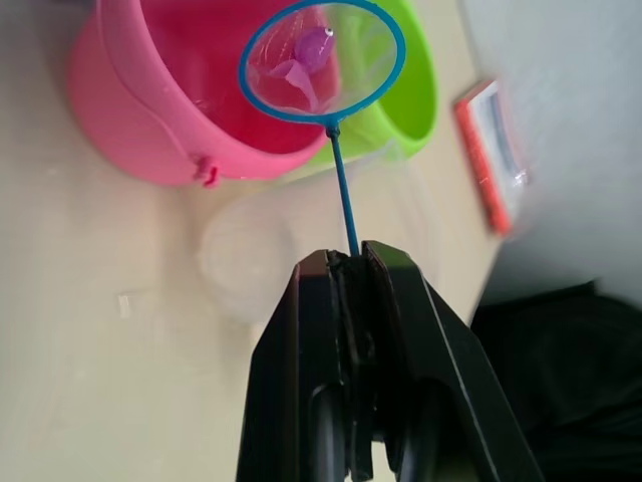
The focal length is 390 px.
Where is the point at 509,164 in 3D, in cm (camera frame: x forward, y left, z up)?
(67.8, -32.6, 12.8)

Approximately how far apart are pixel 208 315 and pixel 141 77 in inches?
5.61

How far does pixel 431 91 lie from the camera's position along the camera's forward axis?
0.861 feet

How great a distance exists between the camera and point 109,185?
0.664 ft

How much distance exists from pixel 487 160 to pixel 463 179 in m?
0.070

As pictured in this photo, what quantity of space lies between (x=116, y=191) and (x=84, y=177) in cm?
1.6

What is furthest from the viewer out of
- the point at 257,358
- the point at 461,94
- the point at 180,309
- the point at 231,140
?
the point at 461,94

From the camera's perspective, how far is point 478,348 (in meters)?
0.061

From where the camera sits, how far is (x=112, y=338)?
0.649 ft

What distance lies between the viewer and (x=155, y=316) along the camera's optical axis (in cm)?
21.4

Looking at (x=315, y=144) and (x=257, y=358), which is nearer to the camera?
(x=257, y=358)

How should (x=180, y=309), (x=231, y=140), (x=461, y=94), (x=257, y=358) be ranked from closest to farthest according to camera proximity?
(x=257, y=358), (x=231, y=140), (x=180, y=309), (x=461, y=94)

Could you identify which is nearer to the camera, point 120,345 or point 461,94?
point 120,345

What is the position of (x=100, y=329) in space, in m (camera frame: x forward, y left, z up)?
(0.194, 0.110, -0.046)

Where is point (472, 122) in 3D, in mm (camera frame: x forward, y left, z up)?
(572, -222, 169)

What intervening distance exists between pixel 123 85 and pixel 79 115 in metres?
0.064

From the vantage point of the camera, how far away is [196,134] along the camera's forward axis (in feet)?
0.504

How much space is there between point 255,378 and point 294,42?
15.9cm

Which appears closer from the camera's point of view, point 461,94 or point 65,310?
point 65,310

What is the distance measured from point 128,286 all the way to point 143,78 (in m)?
0.113

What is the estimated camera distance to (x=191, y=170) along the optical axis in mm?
173

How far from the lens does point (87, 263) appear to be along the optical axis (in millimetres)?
193

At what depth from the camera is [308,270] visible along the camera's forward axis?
0.074m
